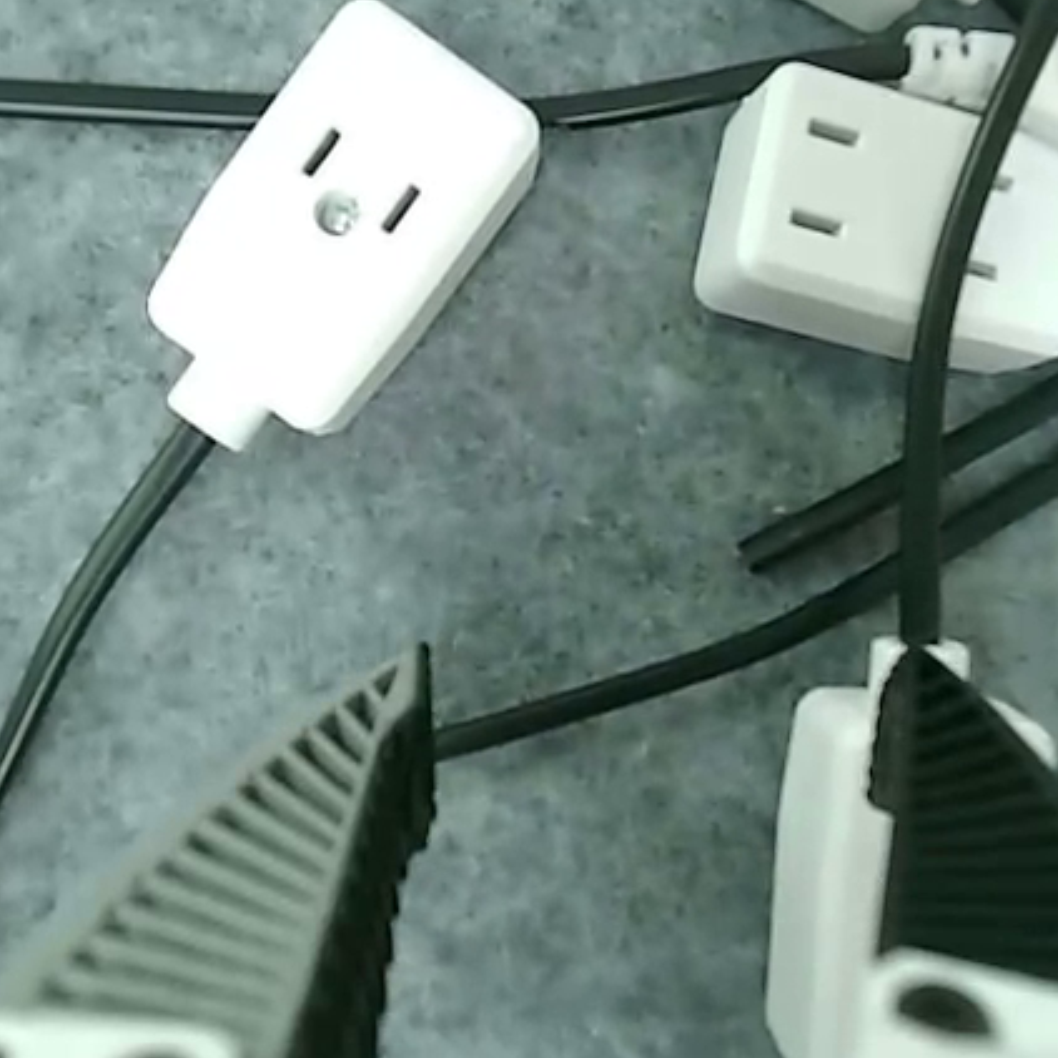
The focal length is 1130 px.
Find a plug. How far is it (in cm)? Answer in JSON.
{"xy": [392, 156], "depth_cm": 12.1}
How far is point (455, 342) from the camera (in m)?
0.136
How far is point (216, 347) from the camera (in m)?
0.121
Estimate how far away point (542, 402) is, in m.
0.137
